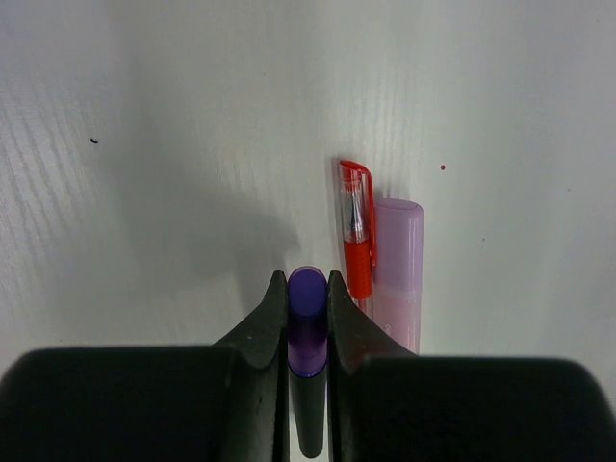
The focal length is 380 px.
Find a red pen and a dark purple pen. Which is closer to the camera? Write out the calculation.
Red pen: pixel (356, 178), depth ≈ 15.7 cm
Dark purple pen: pixel (306, 353), depth ≈ 13.5 cm
Depths: 13.5 < 15.7
Answer: dark purple pen
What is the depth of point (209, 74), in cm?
12.4
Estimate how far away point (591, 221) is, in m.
0.263
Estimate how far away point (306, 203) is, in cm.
15.7
